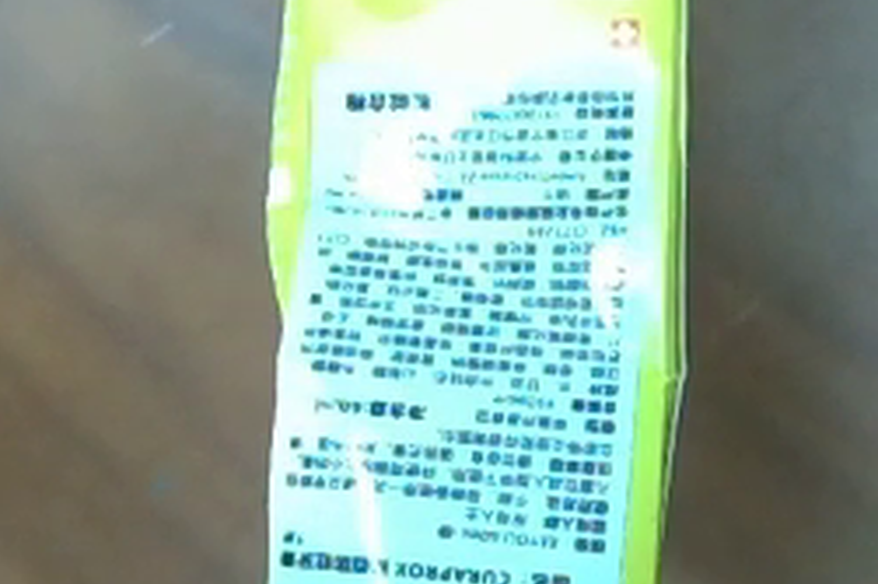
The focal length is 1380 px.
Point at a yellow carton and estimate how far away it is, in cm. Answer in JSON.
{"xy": [480, 99], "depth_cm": 13.2}
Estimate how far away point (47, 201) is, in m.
0.259
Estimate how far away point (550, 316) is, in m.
0.127
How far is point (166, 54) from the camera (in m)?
0.248
